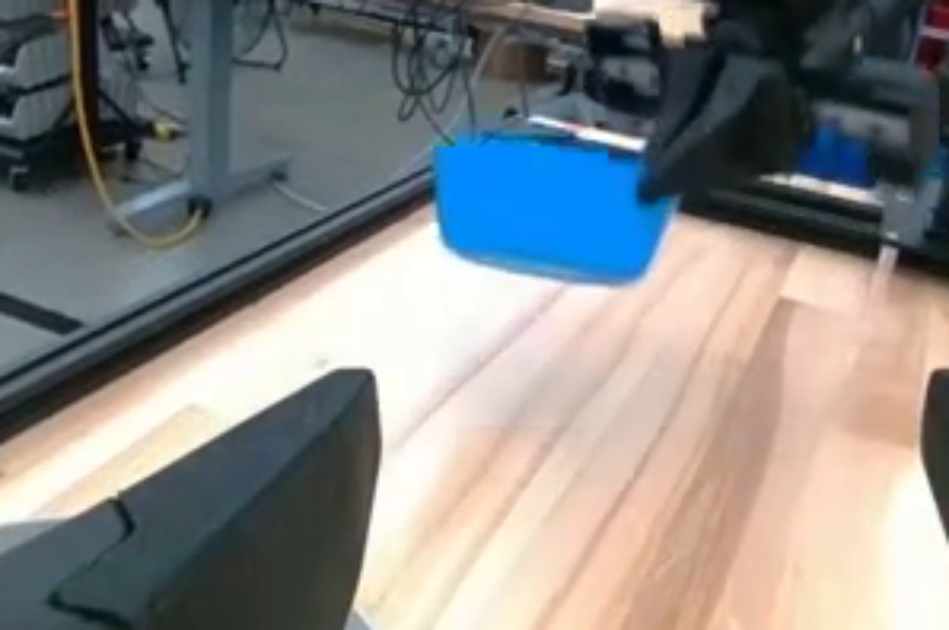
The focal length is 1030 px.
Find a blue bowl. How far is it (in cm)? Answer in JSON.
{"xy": [546, 217], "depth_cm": 45.8}
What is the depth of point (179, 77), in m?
3.557
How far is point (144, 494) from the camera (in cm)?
7.6
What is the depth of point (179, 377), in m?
0.453
